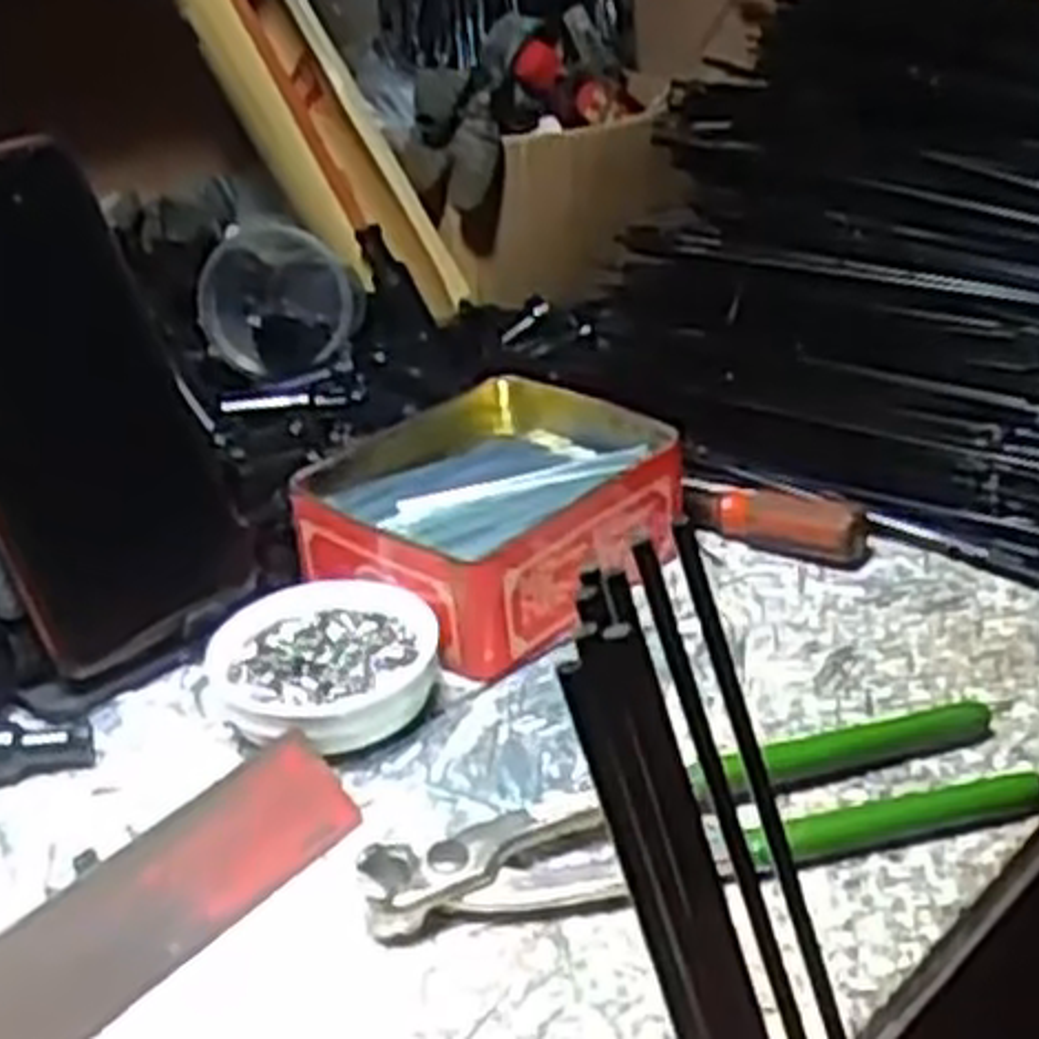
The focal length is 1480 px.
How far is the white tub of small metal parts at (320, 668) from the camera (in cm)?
48.7
